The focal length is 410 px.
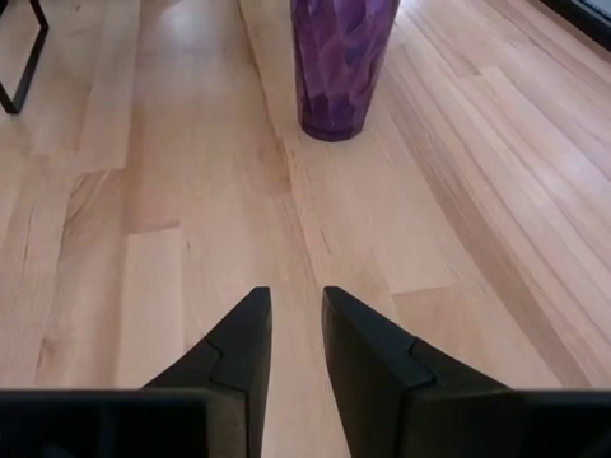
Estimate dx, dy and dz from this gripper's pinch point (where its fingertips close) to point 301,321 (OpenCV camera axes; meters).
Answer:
(-0.003, 0.041, 0.160)

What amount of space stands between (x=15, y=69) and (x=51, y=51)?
5.1cm

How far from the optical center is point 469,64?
1.594 feet

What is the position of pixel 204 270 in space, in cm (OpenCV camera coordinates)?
(-7.3, 3.0, 29.1)

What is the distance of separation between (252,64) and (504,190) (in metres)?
0.299

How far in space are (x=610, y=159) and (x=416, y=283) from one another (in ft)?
0.755

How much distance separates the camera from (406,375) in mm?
65

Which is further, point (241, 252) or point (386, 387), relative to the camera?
point (241, 252)

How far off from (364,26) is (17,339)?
0.325m

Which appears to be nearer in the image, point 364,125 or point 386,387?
point 386,387

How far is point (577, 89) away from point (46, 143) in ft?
1.770

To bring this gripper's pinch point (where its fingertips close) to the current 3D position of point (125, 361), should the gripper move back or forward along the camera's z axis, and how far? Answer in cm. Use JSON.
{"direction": "forward", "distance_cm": 13.6}

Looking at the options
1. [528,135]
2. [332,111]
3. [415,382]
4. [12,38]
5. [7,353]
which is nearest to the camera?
[415,382]

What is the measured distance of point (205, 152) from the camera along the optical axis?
0.374 meters

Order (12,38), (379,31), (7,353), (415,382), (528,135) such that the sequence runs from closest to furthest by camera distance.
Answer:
(415,382)
(7,353)
(379,31)
(528,135)
(12,38)

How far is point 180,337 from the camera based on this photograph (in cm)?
25.8

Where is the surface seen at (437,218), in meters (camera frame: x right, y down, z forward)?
(0.101, -0.008, 0.332)

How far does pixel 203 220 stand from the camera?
1.052ft

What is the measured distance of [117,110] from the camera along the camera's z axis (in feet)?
1.352

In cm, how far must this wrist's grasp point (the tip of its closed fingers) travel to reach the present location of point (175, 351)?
17.3

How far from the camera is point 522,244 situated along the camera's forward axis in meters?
0.319

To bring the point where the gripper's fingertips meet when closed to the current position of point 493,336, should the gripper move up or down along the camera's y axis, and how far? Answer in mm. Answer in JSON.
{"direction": "down", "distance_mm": 48}

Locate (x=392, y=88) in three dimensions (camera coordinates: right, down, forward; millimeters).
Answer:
(91, -148, 449)

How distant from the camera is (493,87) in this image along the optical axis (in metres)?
0.455

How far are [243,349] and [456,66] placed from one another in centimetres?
49.1

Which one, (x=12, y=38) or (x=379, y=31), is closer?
(x=379, y=31)

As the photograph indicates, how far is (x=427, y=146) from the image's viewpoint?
1.271ft
